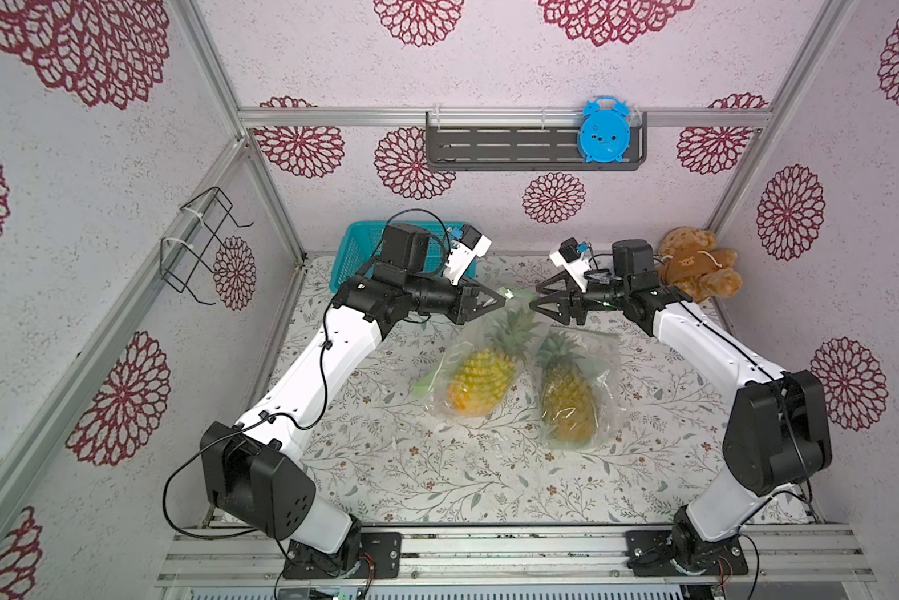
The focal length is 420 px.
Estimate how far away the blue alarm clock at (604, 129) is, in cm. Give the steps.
Physical span: about 10.5 cm
Opposite edges: (579, 129), (629, 129)
Span in the image = 629 - 579 = 50 px
Depth = focal length * physical span / span in the image = 420 * 10.5 / 50 = 88.2 cm
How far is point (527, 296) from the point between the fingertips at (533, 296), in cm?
2.5
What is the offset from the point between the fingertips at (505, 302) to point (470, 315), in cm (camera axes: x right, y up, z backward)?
-5.6, -1.9, 4.4
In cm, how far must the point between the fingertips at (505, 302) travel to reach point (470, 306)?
9.4
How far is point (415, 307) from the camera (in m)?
0.631
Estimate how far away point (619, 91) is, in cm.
92.2
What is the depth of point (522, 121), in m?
0.946
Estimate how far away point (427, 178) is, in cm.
109.2
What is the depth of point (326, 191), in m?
1.118
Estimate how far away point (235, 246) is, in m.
0.977
